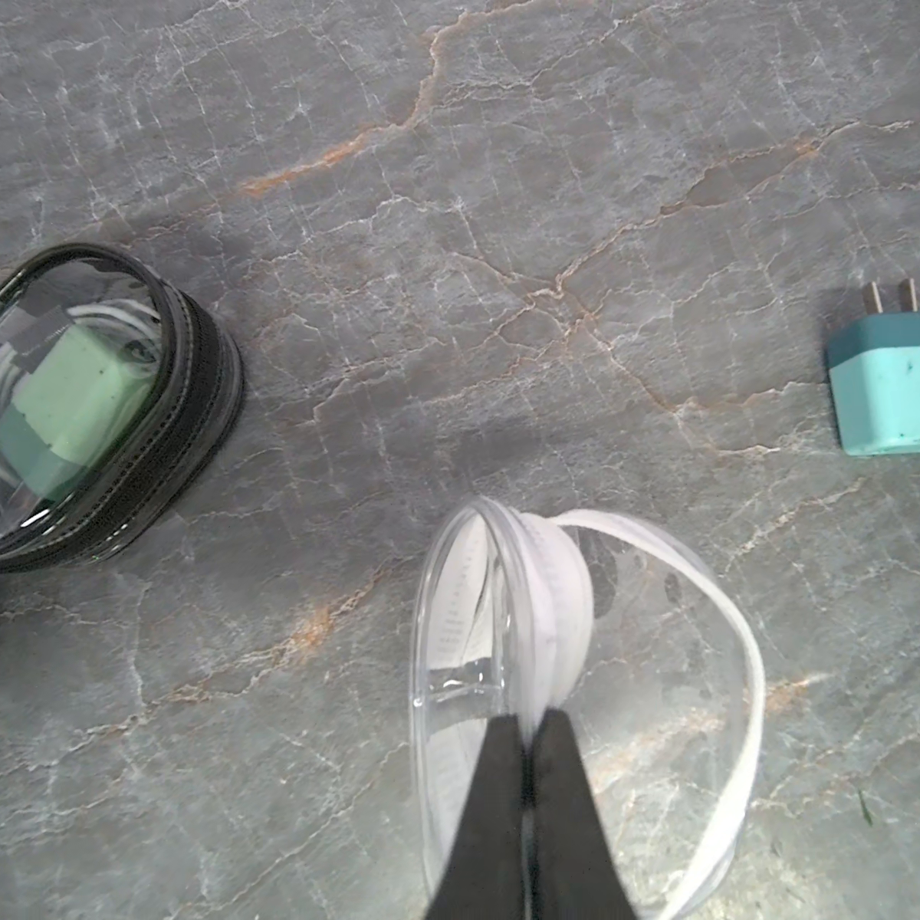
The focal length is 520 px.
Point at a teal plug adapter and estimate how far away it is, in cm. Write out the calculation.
Pixel: (904, 359)
Endpoints: (897, 312), (915, 451)
Apparent size = sqrt((915 - 897)^2 + (451 - 312)^2) = 140 px
True size ≈ 4.6 cm
Depth = focal length * true size / apparent size = 520 * 4.6 / 140 = 17.1 cm
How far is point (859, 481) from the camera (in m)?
0.200
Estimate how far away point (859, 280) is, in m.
0.214
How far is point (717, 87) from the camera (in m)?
0.227
